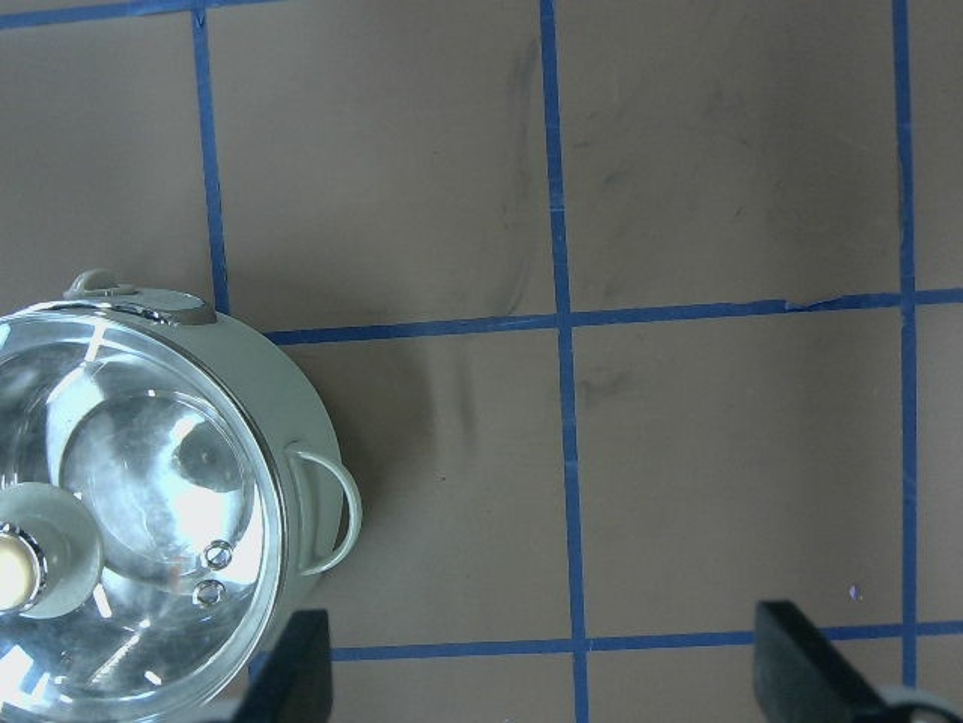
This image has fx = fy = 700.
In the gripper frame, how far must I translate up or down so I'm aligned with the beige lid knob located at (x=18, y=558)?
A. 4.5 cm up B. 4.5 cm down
B.

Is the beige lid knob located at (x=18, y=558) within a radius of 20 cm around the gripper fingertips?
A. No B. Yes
A.

